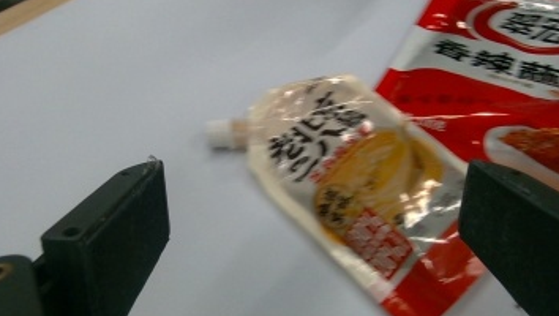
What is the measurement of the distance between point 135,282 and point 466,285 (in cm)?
13.7

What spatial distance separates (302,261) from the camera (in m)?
0.18

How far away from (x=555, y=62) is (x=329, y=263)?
21.0cm

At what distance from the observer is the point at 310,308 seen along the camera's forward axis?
0.545ft

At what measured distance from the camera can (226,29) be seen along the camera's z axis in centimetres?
29.5

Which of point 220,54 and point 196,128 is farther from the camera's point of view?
point 220,54

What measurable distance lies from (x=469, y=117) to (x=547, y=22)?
0.13 metres

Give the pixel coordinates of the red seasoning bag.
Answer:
[528,54]

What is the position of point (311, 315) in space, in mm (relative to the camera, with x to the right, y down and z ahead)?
(16, 75, 164)

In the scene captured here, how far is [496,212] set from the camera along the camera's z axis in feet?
0.26

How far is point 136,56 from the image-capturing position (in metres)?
0.28

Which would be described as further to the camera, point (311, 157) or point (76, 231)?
point (311, 157)

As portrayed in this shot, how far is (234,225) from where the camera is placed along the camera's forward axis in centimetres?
19.3

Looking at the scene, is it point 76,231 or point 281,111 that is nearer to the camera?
point 76,231

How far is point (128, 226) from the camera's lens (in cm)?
7.5

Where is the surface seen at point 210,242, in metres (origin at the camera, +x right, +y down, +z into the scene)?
(-0.038, 0.047, 0.189)

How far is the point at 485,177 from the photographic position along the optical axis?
84mm

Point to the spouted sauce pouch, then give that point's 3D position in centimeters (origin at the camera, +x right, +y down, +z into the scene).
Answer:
[345,180], at (3.5, 1.2, 18.3)

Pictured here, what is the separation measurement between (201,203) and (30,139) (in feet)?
0.47
